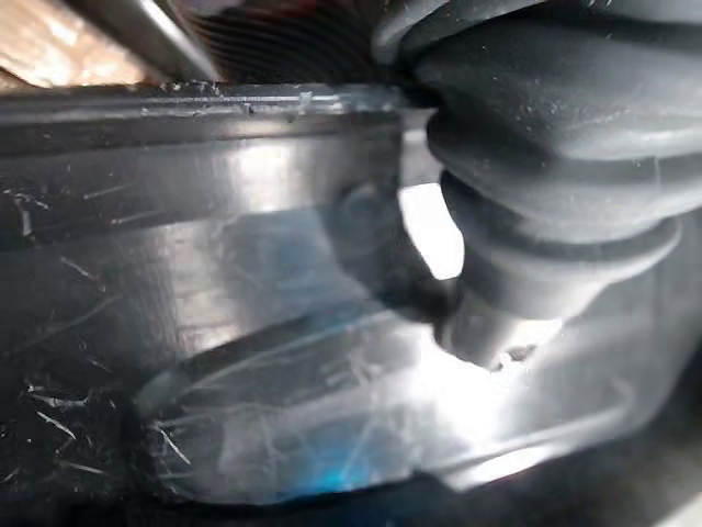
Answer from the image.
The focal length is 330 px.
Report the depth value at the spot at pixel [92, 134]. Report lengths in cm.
6.3 cm.
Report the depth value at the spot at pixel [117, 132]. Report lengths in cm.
6.4 cm.
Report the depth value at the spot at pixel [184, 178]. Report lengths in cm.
7.8 cm.
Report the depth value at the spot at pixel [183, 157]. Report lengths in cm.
7.5 cm.
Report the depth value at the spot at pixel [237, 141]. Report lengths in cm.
7.7 cm.
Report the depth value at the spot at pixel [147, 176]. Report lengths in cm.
7.4 cm.
